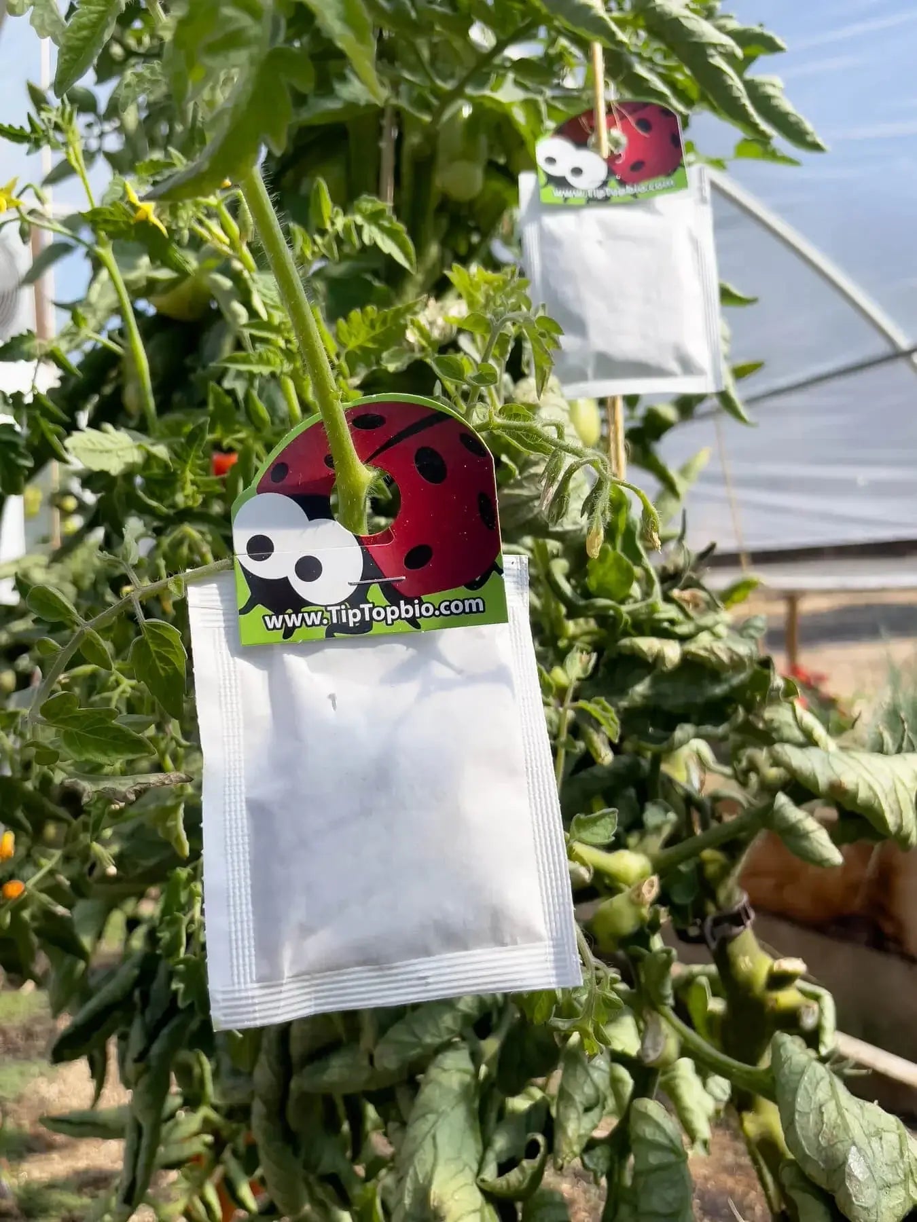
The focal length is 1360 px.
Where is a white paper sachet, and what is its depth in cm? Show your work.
Location: (375, 817)
Edge pixels: (229, 574), (420, 1000)
Size in the image = √((420 − 229)² + (1000 − 574)²) = 467 px
Physical size ≈ 9.2 cm
Depth = focal length × physical size / size in the image = 1360 × 9.2 / 467 = 26.8 cm
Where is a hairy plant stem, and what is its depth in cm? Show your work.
Location: (313, 358)
Edge pixels: (250, 171), (365, 531)
Size in the image = √((365 − 250)² + (531 − 171)²) = 378 px
Physical size ≈ 6.7 cm
Depth = focal length × physical size / size in the image = 1360 × 6.7 / 378 = 24.1 cm
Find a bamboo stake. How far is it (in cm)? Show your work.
Location: (603, 149)
Edge pixels: (596, 43), (617, 476)
Size in the image = √((617 − 596)² + (476 − 43)²) = 434 px
Physical size ≈ 13.2 cm
Depth = focal length × physical size / size in the image = 1360 × 13.2 / 434 = 41.4 cm
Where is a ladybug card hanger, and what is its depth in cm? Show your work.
Location: (382, 563)
Edge pixels: (238, 583), (494, 485)
Size in the image = √((494 − 238)² + (583 − 485)²) = 274 px
Physical size ≈ 5.5 cm
Depth = focal length × physical size / size in the image = 1360 × 5.5 / 274 = 27.3 cm
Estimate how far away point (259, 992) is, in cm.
26.0
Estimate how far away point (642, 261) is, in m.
0.43
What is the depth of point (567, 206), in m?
0.43
